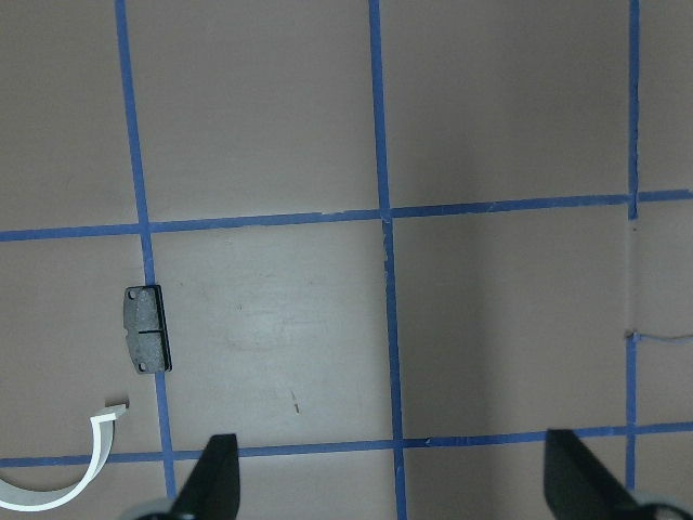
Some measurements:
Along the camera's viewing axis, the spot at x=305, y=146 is 19 inches out.
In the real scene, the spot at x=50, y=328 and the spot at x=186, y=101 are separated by 11 inches, point to point.
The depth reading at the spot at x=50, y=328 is 20 inches.
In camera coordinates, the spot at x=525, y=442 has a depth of 21 inches.
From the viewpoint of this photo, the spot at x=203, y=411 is 20 inches away.
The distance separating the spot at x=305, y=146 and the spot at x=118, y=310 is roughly 10 inches.
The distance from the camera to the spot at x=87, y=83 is 19 inches.
